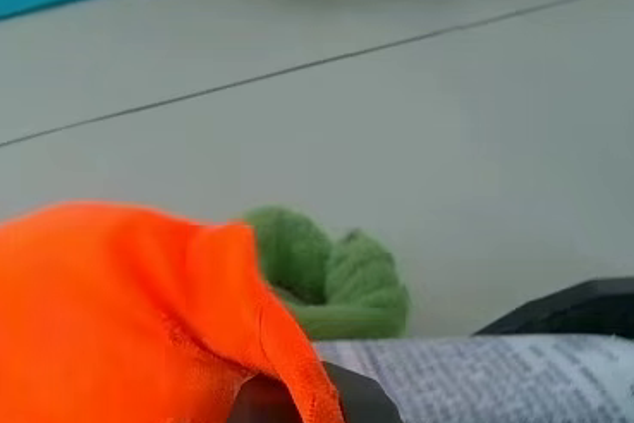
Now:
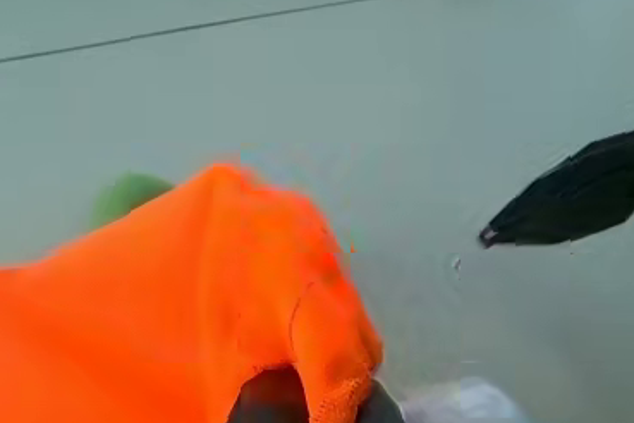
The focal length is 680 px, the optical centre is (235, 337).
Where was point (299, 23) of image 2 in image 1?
[423, 51]
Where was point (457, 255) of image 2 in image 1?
hidden
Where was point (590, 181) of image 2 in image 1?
moved
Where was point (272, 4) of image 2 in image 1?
[393, 33]
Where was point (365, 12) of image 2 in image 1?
[498, 32]
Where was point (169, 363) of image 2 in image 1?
out of view
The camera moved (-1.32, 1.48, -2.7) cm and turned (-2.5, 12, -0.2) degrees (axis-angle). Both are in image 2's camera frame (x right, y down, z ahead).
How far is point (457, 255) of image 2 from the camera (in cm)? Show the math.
In image 1: hidden, so can't triangulate
Estimated depth ≈ 27.6 cm
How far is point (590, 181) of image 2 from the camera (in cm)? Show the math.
In image 1: it moved, so can't triangulate
Estimated depth ≈ 17.8 cm
